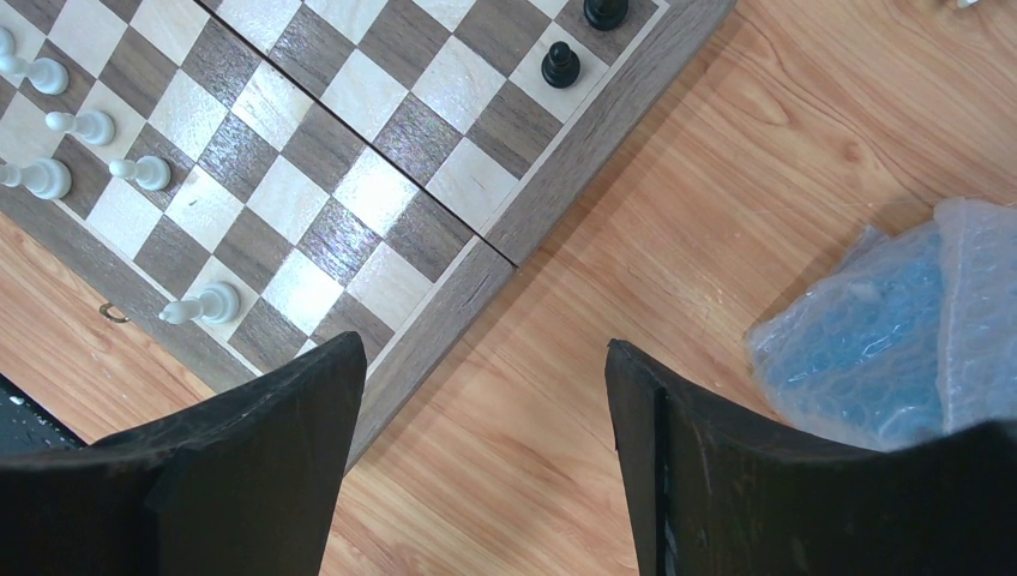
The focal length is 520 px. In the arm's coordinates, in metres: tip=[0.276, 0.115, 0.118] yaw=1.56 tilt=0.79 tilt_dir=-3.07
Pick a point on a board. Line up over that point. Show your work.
Board: at (287, 216)
Where the gripper would land: (512, 302)
Offset right in the image ≈ -0.100 m
Offset up in the image ≈ 0.042 m
Image right, in the arm's axes = (cos(yaw), sin(yaw)) = (cos(1.56), sin(1.56)) = (0.011, 1.000)
Image up, in the arm's axes = (-sin(yaw), cos(yaw)) = (-1.000, 0.011)
Move = offset right * image right + offset up * image up = -0.100 * (0.011, 1.000) + 0.042 * (-1.000, 0.011) = (-0.043, -0.100) m
Target = tip + move = (0.276, 0.115) + (-0.043, -0.100) = (0.233, 0.015) m
Distance to move = sqrt((-0.043)^2 + (-0.100)^2) = 0.109 m
Lined up before moving (within 0.02 m)? 0.109 >= 0.02, so no
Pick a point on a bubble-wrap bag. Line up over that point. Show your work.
Bubble-wrap bag: at (842, 353)
Where the gripper would land: (512, 302)
Offset right in the image ≈ 0.130 m
Offset up in the image ≈ -0.013 m
Image right, in the arm's axes = (cos(yaw), sin(yaw)) = (cos(1.56), sin(1.56)) = (0.011, 1.000)
Image up, in the arm's axes = (-sin(yaw), cos(yaw)) = (-1.000, 0.011)
Move = offset right * image right + offset up * image up = 0.130 * (0.011, 1.000) + (-0.013) * (-1.000, 0.011) = (0.014, 0.130) m
Target = tip + move = (0.276, 0.115) + (0.014, 0.130) = (0.290, 0.245) m
Distance to move = sqrt(0.014^2 + 0.130^2) = 0.131 m
Lined up before moving (within 0.02 m)? 0.131 >= 0.02, so no
